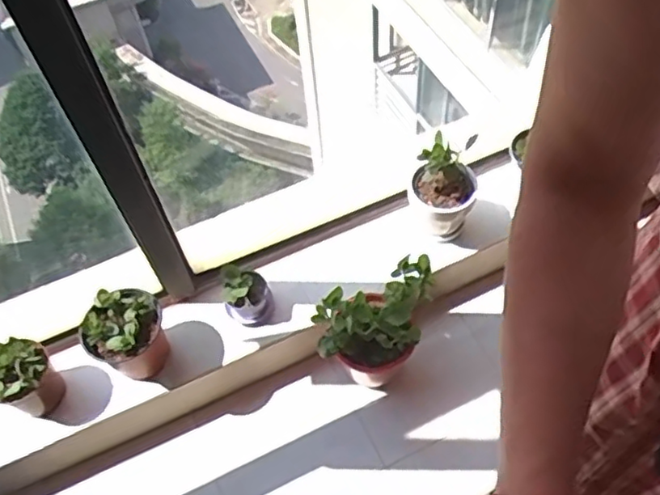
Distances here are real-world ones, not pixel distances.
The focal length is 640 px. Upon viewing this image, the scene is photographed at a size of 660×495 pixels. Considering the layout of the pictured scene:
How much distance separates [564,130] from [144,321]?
3.047 ft

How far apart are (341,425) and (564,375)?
3.105ft

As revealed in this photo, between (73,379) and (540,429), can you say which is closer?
(540,429)

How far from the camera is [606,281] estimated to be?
1.204 feet

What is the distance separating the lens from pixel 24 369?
1111 millimetres

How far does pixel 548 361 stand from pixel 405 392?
0.954 metres

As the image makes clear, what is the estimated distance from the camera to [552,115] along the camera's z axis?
353 mm

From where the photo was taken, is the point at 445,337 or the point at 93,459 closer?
the point at 93,459

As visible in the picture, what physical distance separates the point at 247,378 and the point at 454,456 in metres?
0.429

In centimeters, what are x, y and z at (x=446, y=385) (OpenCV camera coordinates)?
(23.9, 28.1, 129.7)

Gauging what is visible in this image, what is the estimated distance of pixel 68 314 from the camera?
1.401m

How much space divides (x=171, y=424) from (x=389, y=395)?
43.4 centimetres

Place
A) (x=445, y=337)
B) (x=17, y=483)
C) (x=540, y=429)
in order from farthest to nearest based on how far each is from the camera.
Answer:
1. (x=445, y=337)
2. (x=17, y=483)
3. (x=540, y=429)

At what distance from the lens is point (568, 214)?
1.198ft

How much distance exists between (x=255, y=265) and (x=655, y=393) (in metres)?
0.915

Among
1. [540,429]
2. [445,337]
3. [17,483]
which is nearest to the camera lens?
[540,429]

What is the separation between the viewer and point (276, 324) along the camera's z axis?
125.0 centimetres

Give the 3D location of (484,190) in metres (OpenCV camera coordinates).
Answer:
(0.340, -0.125, 1.395)

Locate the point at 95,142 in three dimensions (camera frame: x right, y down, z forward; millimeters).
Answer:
(-371, -165, 1018)

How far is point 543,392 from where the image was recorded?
366 mm

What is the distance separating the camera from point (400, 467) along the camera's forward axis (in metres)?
1.208

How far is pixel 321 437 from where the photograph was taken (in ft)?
4.129
